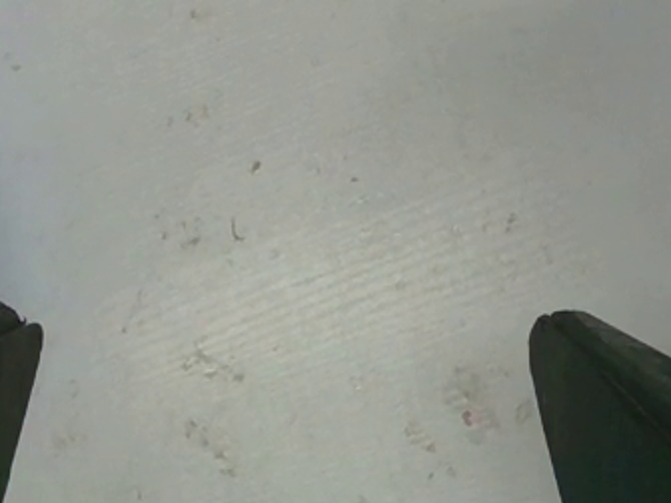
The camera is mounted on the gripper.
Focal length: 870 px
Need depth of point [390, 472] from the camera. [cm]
33.5
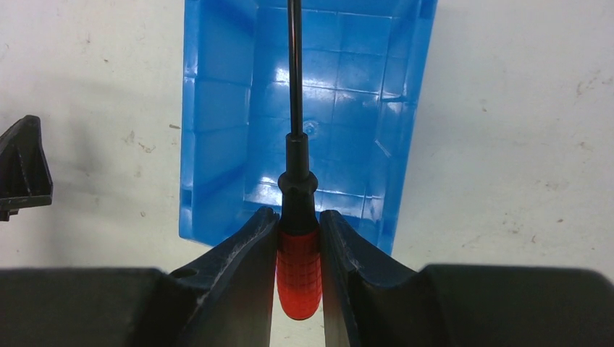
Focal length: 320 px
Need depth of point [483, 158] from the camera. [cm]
29.6
